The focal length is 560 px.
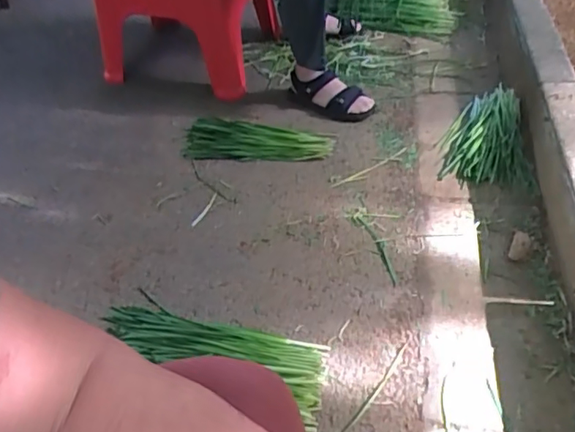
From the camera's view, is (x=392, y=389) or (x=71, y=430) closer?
(x=71, y=430)

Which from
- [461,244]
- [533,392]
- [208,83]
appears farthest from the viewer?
[208,83]

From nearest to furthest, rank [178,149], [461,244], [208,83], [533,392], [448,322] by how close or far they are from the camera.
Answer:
[533,392] < [448,322] < [461,244] < [178,149] < [208,83]

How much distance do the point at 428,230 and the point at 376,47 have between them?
758 millimetres

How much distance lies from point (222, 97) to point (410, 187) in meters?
0.60

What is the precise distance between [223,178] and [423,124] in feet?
1.70

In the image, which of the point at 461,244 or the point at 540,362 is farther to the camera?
the point at 461,244

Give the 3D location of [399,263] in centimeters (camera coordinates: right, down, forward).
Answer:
(21.1, 8.9, 104.6)

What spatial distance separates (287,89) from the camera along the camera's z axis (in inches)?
58.60

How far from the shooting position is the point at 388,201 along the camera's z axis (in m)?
1.17

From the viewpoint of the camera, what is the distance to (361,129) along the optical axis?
1385 millimetres

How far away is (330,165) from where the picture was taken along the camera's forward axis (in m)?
1.27

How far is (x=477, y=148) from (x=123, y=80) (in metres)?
1.00

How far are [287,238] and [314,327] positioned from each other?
229 mm

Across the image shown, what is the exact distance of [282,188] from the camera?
123.5 centimetres

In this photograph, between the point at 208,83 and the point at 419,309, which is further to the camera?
the point at 208,83

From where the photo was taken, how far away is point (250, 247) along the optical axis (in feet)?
3.62

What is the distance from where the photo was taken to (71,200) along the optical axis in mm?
1224

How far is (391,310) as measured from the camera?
3.174ft

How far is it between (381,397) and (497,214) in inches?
19.16

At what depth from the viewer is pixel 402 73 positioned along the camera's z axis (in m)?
1.55

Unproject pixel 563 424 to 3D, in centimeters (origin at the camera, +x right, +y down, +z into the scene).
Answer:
(40.0, 30.2, 80.5)

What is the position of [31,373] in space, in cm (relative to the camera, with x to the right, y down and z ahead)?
(-13.2, 8.1, 28.7)
